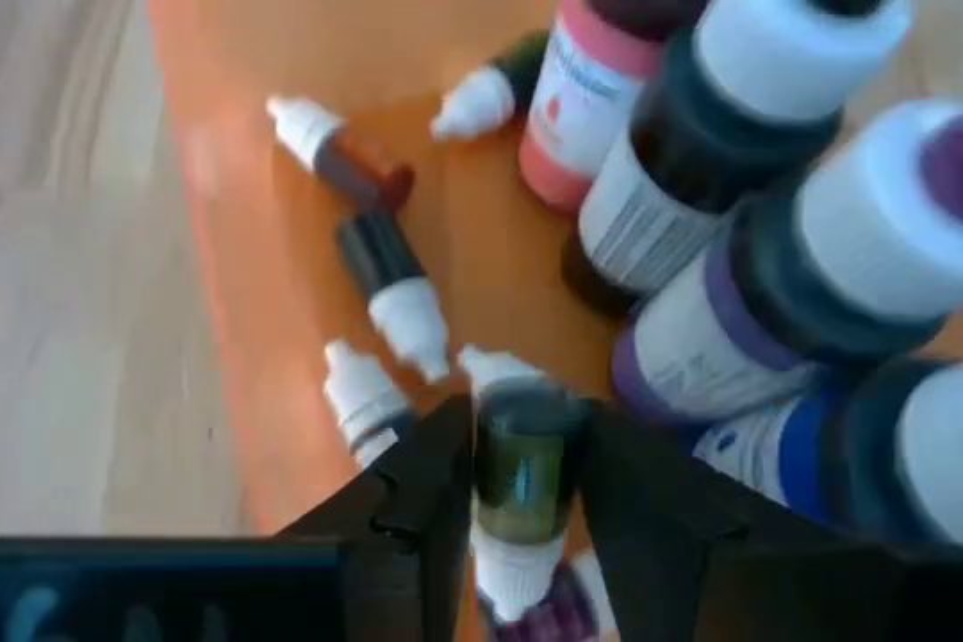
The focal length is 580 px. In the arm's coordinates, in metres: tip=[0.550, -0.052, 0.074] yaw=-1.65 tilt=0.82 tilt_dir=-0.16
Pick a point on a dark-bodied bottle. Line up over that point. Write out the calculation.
Dark-bodied bottle: pixel (519, 468)
Spot straight below the gripper: (535, 427)
Offset right in the picture: about -0.005 m
Offset up in the picture: about -0.011 m
Picture right, in the arm's axes = (cos(yaw), sin(yaw)) = (cos(-1.65), sin(-1.65)) = (-0.079, -0.997)
Picture up, in the arm's axes = (-sin(yaw), cos(yaw)) = (0.997, -0.079)
Move = offset right * picture right + offset up * picture up = -0.005 * (-0.079, -0.997) + (-0.011) * (0.997, -0.079) = (-0.011, 0.006) m
Target = tip + move = (0.550, -0.052) + (-0.011, 0.006) = (0.539, -0.046) m
Distance to move = sqrt((-0.011)^2 + 0.006^2) = 0.013 m
Lined up to begin with (within 0.02 m)? 0.013 < 0.02, so yes
